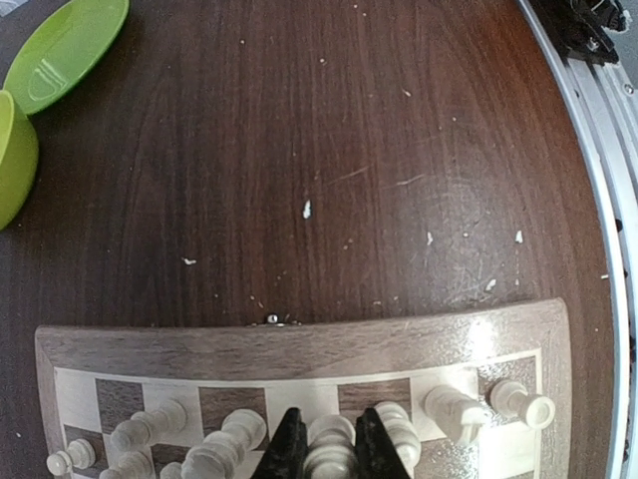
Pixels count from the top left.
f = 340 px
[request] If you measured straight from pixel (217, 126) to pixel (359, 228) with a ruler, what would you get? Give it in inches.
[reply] Estimated: 4.1 inches.
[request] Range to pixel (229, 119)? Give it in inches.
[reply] Somewhere near 7.3 inches.
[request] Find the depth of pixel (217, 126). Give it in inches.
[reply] Pixel (217, 126) sits about 7.2 inches away.
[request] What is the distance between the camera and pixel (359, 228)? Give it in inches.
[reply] Close to 6.7 inches.
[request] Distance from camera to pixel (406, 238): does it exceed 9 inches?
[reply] no
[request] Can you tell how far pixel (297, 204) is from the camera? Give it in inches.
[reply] It's about 6.8 inches away.
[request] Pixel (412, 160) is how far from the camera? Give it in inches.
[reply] About 6.9 inches.
